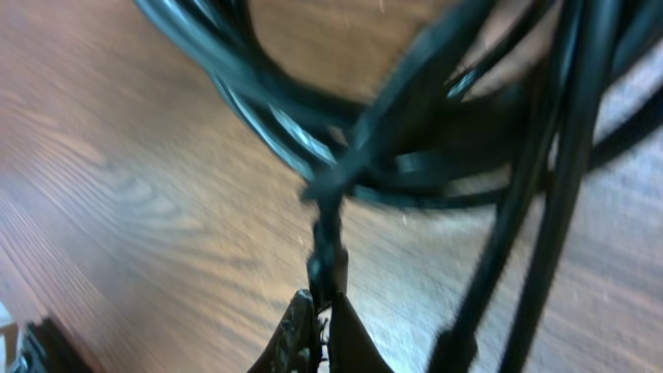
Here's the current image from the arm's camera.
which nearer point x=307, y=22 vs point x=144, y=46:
point x=307, y=22
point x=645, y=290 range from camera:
12.0 centimetres
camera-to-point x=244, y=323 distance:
21.9 centimetres
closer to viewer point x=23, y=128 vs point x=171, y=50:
point x=171, y=50
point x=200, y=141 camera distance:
23.3 centimetres
